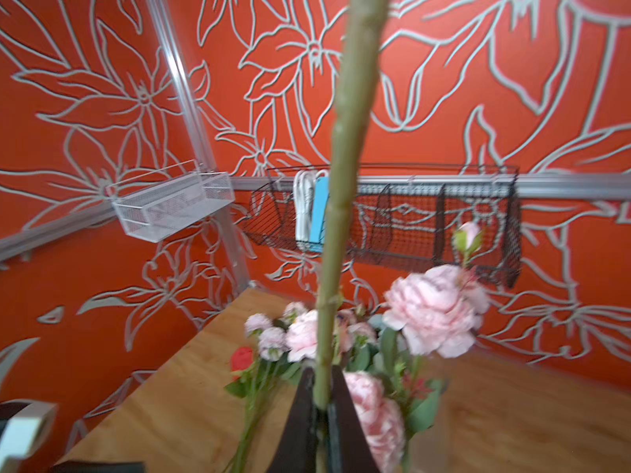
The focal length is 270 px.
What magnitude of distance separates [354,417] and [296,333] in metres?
0.231

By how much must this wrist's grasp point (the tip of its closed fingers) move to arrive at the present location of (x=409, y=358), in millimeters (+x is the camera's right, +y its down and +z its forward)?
(87, 59, 154)

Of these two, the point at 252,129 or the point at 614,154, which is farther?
the point at 252,129

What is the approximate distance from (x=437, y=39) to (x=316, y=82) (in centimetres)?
25.0

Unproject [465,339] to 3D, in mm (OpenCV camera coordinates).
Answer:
(125, 80, 220)

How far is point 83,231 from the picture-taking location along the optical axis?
2.082ft

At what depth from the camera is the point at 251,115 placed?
27.86 inches

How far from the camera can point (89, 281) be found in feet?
2.150

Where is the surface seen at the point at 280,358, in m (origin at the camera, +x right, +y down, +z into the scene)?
(-0.086, 0.285, 0.675)

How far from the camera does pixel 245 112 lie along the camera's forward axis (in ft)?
2.337

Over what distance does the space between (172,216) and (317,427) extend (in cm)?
68.3

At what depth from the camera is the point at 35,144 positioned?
55.1 cm

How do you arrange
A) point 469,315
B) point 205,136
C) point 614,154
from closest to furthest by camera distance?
point 469,315 → point 614,154 → point 205,136

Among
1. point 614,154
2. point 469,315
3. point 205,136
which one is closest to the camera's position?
point 469,315

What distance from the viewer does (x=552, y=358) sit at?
1.865 ft

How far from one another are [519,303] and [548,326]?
0.068 meters

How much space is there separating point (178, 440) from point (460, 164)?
787 millimetres

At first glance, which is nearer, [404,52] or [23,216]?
[404,52]

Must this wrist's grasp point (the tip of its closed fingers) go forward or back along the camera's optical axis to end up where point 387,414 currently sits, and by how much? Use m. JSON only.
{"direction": "forward", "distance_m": 0.130}

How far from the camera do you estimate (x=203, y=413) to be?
62.7 cm

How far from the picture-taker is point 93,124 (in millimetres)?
625

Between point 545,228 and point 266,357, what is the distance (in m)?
0.650

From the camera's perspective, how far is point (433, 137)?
501mm

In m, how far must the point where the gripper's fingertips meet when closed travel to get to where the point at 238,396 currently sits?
0.620

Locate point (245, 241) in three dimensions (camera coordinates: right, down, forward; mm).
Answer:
(-254, 13, 967)

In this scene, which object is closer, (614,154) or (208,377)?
(614,154)

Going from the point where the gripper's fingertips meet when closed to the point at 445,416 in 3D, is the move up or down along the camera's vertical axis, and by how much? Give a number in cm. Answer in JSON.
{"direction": "down", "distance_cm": 28.4}
